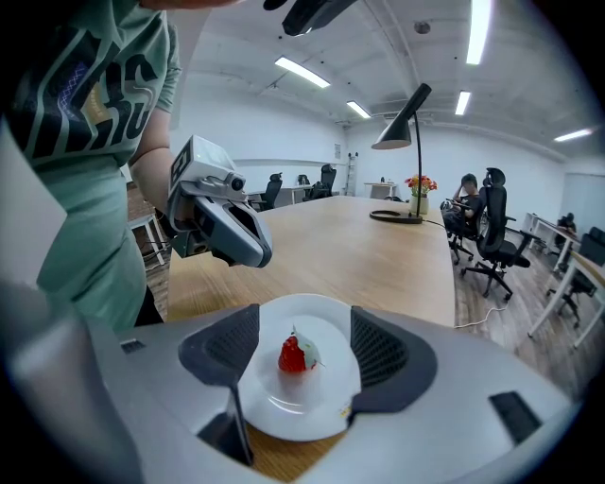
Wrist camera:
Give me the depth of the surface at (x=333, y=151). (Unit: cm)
Approx. 457.5 cm.
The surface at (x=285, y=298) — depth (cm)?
Approx. 16.9 cm.
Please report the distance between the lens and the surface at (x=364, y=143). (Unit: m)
Approx. 4.452 m.
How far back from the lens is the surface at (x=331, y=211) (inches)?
Approx. 26.4 in.
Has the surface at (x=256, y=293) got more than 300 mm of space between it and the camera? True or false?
False.
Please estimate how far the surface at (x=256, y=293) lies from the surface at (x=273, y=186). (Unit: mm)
Approx. 2474 mm.
